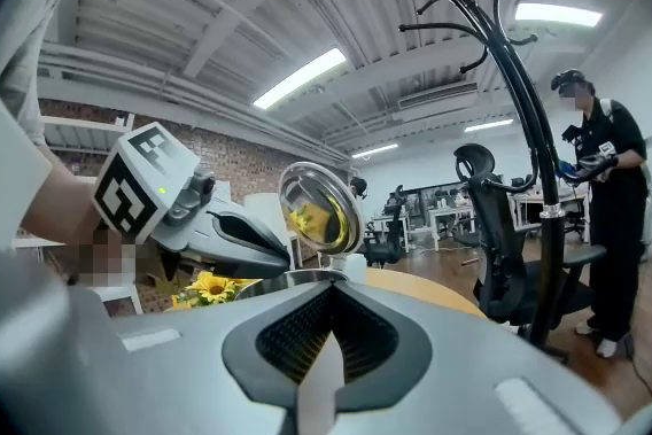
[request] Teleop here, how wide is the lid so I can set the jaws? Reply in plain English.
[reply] Approximately 12.2 cm.
